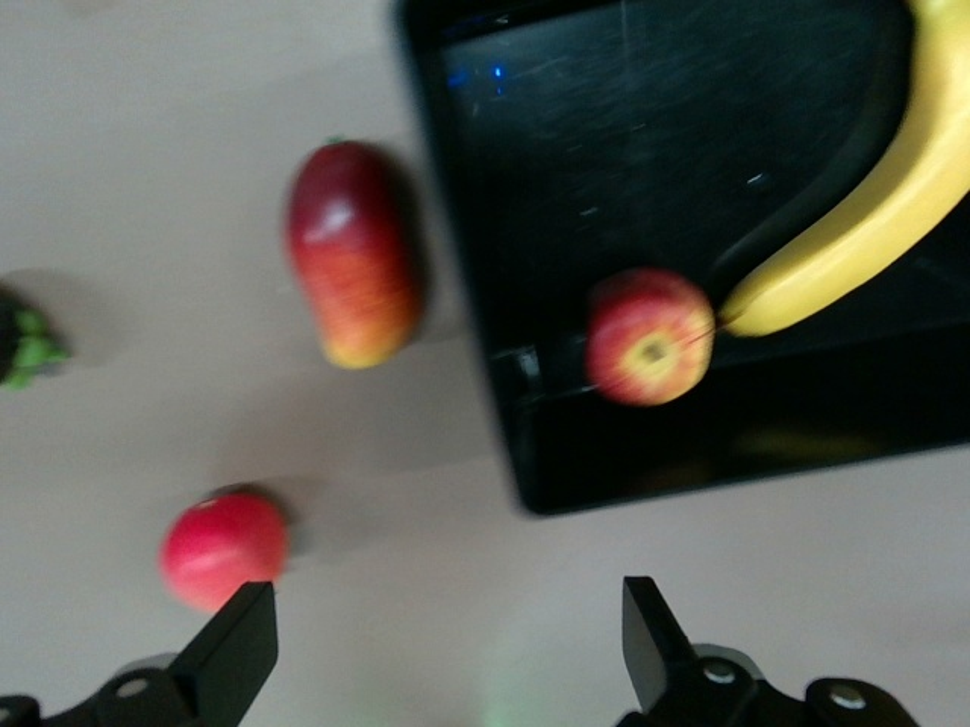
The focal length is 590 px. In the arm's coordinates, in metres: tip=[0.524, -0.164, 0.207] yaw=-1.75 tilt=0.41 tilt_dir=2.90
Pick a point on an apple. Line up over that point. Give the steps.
Apple: at (652, 318)
Spot straight below the gripper: (479, 303)
Gap right in the picture ≈ 0.089 m
Gap up in the picture ≈ 0.014 m (measured parallel to the ground, though from here the point appears below the landing spot)
Picture right, in the arm's axes = (cos(yaw), sin(yaw)) = (cos(-1.75), sin(-1.75)) = (-0.178, -0.984)
Picture up, in the arm's axes = (-sin(yaw), cos(yaw)) = (0.984, -0.178)
Move = gap right · picture right + gap up · picture up = 0.089 · (-0.178, -0.984) + 0.014 · (0.984, -0.178) = (-0.002, -0.090) m
Goal = tip + move = (0.524, -0.164) + (-0.002, -0.090) = (0.522, -0.254) m
Length of the move = √((-0.002)² + (-0.090)²) = 0.090 m
Lined up before the move (within 0.02 m)? 0.090 ≥ 0.02, so no
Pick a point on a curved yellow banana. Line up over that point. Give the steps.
Curved yellow banana: at (917, 182)
Spot straight below the gripper: (479, 303)
Gap right in the picture ≈ 0.200 m
Gap up in the picture ≈ 0.079 m
Picture right, in the arm's axes = (cos(yaw), sin(yaw)) = (cos(-1.75), sin(-1.75)) = (-0.178, -0.984)
Picture up, in the arm's axes = (-sin(yaw), cos(yaw)) = (0.984, -0.178)
Move = gap right · picture right + gap up · picture up = 0.200 · (-0.178, -0.984) + 0.079 · (0.984, -0.178) = (0.042, -0.211) m
Goal = tip + move = (0.524, -0.164) + (0.042, -0.211) = (0.566, -0.375) m
Length of the move = √(0.042² + (-0.211)²) = 0.215 m
Lined up before the move (within 0.02 m)? 0.215 ≥ 0.02, so no
